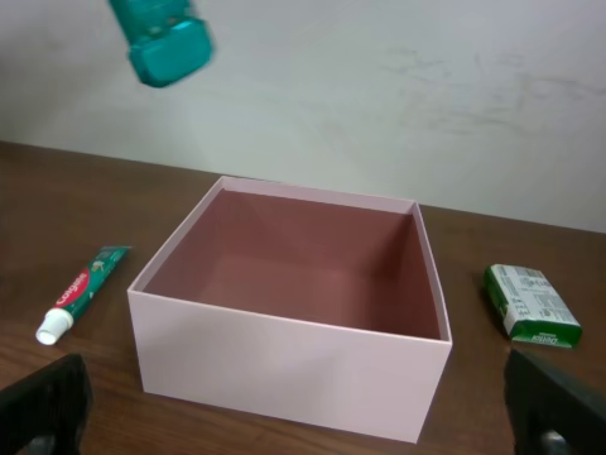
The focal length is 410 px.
(1) With x increasing toward the image's left edge, which of the toothpaste tube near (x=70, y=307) or the teal bottle near (x=166, y=30) has the smaller x?
Solution: The teal bottle
(2) If the robot finishes with the teal bottle near (x=166, y=30) and moves on to the toothpaste tube, is its sideways motion in the image to the right or left?
Solution: Left
